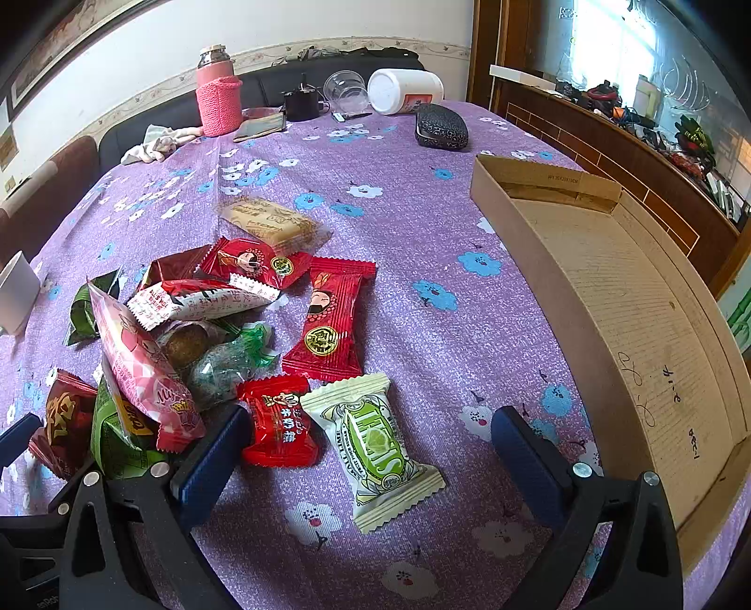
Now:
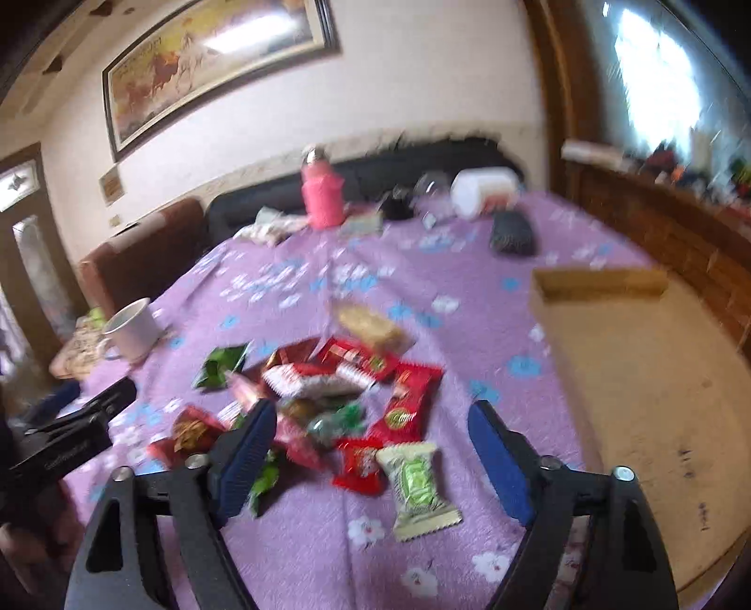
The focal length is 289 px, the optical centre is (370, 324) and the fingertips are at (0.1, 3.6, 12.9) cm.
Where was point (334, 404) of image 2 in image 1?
[228, 330]
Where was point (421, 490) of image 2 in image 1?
[386, 455]
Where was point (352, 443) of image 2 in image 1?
[261, 386]
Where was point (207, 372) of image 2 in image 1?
[76, 319]
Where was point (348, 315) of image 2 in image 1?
[242, 211]
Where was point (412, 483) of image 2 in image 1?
[368, 444]
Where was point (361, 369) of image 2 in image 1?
[260, 275]
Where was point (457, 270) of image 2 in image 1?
[376, 159]
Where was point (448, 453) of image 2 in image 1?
[404, 385]
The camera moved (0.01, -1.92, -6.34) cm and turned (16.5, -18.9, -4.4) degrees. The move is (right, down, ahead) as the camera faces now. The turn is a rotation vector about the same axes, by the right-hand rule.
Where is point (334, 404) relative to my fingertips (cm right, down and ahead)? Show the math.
In image 1: (228, 330)
Lens distortion: small
With the camera's turn undone = (228, 330) rotated by (-16.5, 18.9, 4.4) degrees = (327, 405)
Shift in x = 327 − 334 = -7 px, too small to triangulate
Depth ≈ 20.4 cm
Right of the camera ≈ -2.7 cm
Down from the camera ≈ 5.8 cm
Offset = (right, down, depth) − fingertips = (-2.7, 5.8, 20.4) − (0.1, 3.6, 12.9) = (-2.8, 2.2, 7.5) cm
Between the fingers? no
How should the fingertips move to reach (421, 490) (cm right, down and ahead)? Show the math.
In image 1: (386, 455)
Lens distortion: too large to triangulate
Depth ≈ 12.9 cm
Right of the camera ≈ 2.6 cm
Down from the camera ≈ 8.5 cm
Offset = (right, down, depth) − fingertips = (2.6, 8.5, 12.9) − (0.1, 3.6, 12.9) = (2.5, 4.9, 0.0) cm
Between the fingers? no
